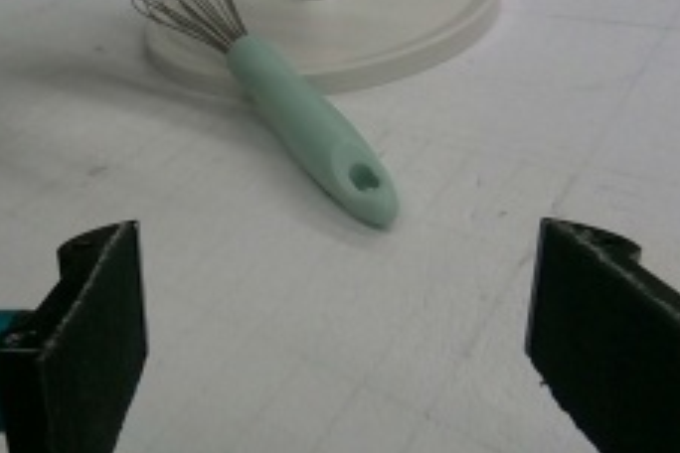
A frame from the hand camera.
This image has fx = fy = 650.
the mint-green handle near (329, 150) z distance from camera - 0.244 m.
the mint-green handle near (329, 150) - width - 0.025 m.
